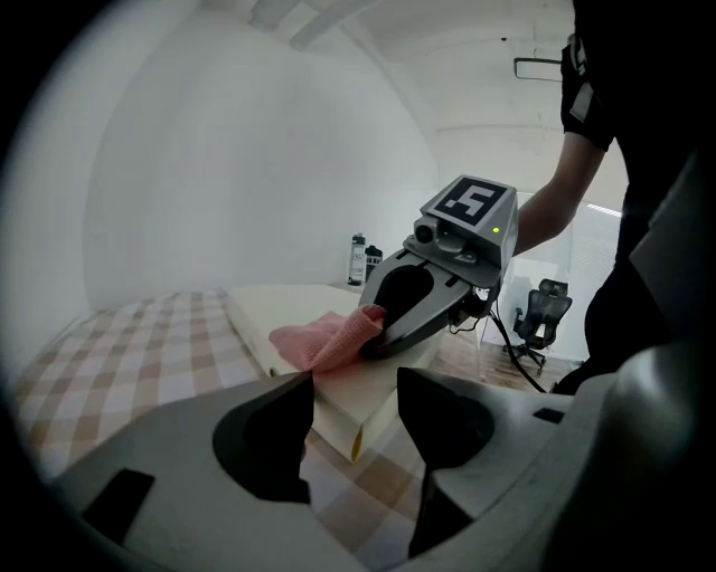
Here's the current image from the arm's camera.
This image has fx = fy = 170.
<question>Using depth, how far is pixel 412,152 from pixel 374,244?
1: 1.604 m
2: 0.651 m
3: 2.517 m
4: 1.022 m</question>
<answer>4</answer>
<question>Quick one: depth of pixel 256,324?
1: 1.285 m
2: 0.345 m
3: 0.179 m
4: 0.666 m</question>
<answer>3</answer>
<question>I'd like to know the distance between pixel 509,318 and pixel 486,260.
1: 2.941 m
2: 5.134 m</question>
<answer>1</answer>
